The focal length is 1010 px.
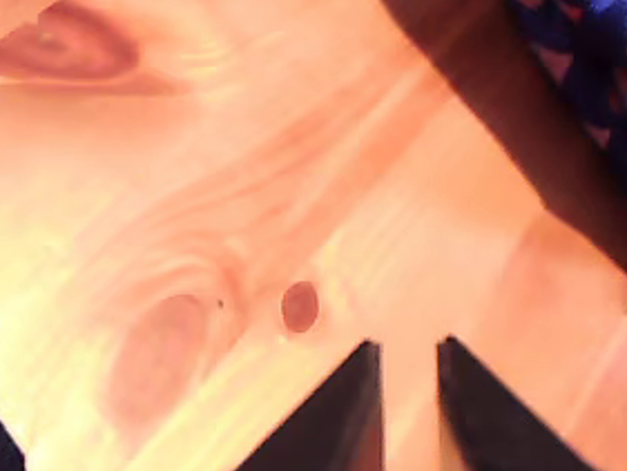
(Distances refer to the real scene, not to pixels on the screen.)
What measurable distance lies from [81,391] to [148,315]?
24 millimetres

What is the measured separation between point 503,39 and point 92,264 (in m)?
0.17

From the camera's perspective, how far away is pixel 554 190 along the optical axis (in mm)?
331

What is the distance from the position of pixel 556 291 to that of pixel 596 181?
4.8cm

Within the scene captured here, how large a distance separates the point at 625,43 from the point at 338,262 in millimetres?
116

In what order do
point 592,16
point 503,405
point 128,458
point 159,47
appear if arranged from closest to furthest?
point 503,405 → point 128,458 → point 159,47 → point 592,16

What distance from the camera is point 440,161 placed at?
0.31 meters

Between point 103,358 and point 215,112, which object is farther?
point 215,112

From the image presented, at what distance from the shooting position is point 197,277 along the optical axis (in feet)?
0.84

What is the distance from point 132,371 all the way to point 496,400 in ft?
0.48

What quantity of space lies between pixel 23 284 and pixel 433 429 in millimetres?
118

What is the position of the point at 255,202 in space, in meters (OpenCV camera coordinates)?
(-0.015, -0.009, 0.271)

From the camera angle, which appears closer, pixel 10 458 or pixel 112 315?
pixel 10 458

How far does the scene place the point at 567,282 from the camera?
1.063 feet

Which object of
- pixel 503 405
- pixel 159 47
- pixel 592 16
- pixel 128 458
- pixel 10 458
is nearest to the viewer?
pixel 503 405

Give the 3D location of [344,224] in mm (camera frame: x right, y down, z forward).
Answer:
(9, -3, 284)

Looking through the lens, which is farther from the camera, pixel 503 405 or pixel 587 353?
pixel 587 353

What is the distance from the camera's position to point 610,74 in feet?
1.05

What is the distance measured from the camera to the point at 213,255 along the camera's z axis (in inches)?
10.25

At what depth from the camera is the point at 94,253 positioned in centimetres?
24.5

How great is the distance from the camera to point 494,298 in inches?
12.05

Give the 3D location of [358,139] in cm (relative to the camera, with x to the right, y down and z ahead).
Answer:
(1.3, -2.8, 29.5)

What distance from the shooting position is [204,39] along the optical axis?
0.28 meters
